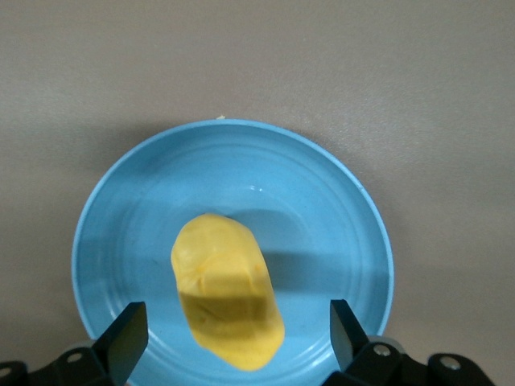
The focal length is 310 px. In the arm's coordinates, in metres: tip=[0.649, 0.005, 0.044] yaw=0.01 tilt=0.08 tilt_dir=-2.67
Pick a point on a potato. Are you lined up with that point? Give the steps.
Potato: pixel (228, 291)
Spot straight below the gripper: (238, 307)
Gap right in the picture ≈ -0.004 m
Gap up in the picture ≈ 0.011 m
Picture right, in the arm's axes = (cos(yaw), sin(yaw)) = (cos(0.01), sin(0.01)) = (1.000, 0.010)
Picture up, in the arm's axes = (-sin(yaw), cos(yaw)) = (-0.010, 1.000)
Move = gap right × picture right + gap up × picture up = -0.004 × (1.000, 0.010) + 0.011 × (-0.010, 1.000) = (-0.004, 0.011) m
Goal = tip + move = (0.649, 0.005) + (-0.004, 0.011) = (0.645, 0.016) m
Length of the move = √((-0.004)² + 0.011²) = 0.012 m
Lined up (within 0.02 m)? 0.012 < 0.02, so yes
